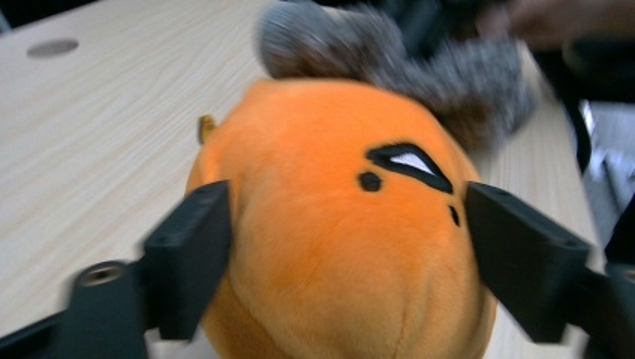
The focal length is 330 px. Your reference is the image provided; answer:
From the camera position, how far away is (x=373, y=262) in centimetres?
7.4

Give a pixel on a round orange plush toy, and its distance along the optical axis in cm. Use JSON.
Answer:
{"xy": [337, 247], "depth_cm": 7.5}

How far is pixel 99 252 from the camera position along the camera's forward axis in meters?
0.178

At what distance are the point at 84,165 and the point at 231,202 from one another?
199 millimetres

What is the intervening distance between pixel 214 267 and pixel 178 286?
15 millimetres

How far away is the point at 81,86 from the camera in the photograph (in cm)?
30.3

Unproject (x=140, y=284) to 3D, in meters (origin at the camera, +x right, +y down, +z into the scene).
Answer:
(-0.033, 0.020, 0.060)

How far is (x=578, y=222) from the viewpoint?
7.85 inches

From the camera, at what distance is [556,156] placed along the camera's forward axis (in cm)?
24.4

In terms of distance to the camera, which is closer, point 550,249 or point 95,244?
point 550,249

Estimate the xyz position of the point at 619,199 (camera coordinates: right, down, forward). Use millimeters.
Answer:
(1044, 69, 1117)

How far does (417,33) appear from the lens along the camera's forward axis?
0.470ft

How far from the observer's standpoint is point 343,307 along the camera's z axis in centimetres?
7.1

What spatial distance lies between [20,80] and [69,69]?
0.041 metres

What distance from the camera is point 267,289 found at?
7.6 cm

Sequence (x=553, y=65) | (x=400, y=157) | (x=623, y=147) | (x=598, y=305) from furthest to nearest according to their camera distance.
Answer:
(x=623, y=147) → (x=553, y=65) → (x=400, y=157) → (x=598, y=305)

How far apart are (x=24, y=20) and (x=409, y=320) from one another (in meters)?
2.296

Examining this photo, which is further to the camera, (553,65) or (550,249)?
(553,65)
